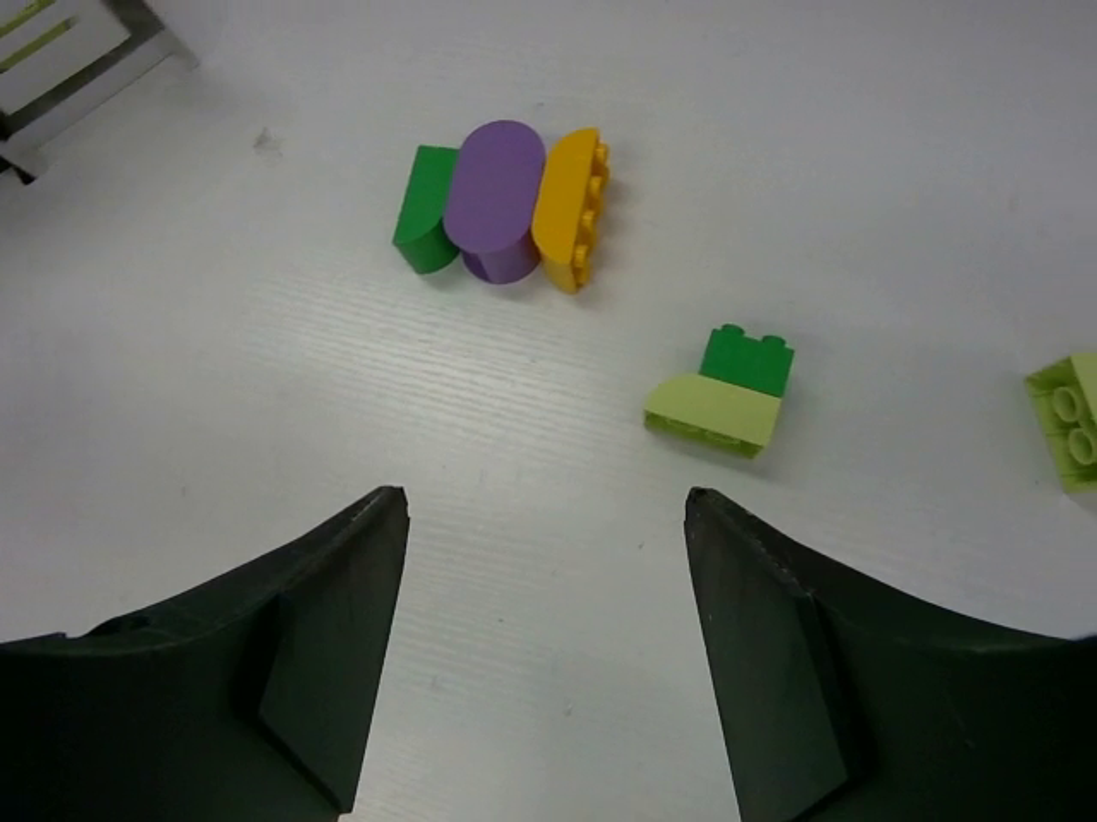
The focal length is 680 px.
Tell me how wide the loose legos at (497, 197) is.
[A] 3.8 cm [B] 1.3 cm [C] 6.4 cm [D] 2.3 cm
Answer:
[A] 3.8 cm
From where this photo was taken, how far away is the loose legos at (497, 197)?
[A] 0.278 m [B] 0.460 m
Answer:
[A] 0.278 m
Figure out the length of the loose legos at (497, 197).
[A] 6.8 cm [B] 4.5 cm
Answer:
[A] 6.8 cm
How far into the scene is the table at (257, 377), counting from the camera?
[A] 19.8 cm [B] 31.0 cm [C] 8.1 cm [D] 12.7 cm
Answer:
[B] 31.0 cm
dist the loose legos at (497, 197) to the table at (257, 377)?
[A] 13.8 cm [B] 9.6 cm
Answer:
[A] 13.8 cm
